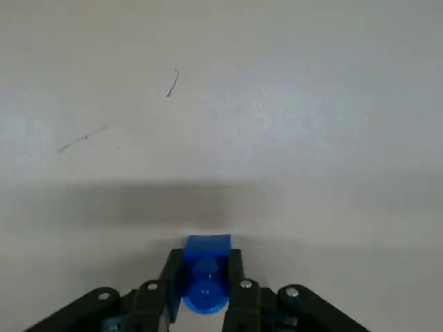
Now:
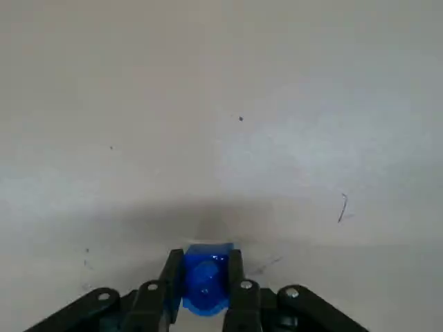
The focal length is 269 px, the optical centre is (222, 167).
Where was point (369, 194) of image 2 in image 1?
[199, 70]
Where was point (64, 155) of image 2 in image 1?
out of view
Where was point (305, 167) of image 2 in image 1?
[140, 37]
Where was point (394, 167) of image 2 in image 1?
[226, 46]
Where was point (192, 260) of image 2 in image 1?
moved
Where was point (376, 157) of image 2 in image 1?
[211, 35]
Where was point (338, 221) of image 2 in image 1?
[165, 95]
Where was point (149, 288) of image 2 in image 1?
on the gripper
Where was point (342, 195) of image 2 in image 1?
[173, 69]
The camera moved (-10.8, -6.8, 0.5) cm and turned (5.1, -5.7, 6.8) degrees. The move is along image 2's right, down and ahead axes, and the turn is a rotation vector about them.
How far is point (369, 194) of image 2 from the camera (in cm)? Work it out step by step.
Same point in image 1: (199, 70)
Lens distortion: small
Corrected for the turn = (199, 70) rotated by (-5.1, 5.7, -6.8) degrees = (216, 98)
Shift in x = 216 - 369 = -153 px
Pixels from centre = 216 - 222 = -6 px
Depth = (focal length * move right - pixels from centre * move ahead) / shift = (269 * (-10.8) - (-6) * 0.5) / (-153) = (-2905.2 - (-3)) / (-153) = -2902.2 / (-153) = 19.0 cm
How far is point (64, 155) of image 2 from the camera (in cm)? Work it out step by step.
Same point in image 1: out of view, so can't triangulate
Depth ~ 21.2 cm
